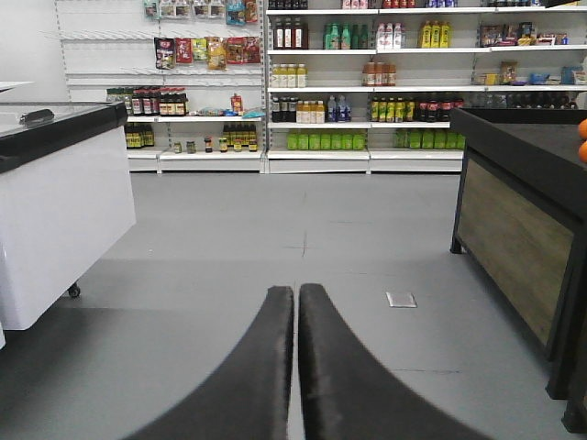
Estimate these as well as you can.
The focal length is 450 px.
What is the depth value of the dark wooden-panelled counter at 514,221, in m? approx. 1.676 meters
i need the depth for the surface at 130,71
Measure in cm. approx. 405.6 centimeters
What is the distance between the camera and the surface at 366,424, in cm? approx. 6.1 centimeters
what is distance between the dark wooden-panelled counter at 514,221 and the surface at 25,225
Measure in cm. approx. 159.0 centimeters
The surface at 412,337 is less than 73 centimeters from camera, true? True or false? false
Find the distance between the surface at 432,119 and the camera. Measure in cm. approx. 383.9 centimeters
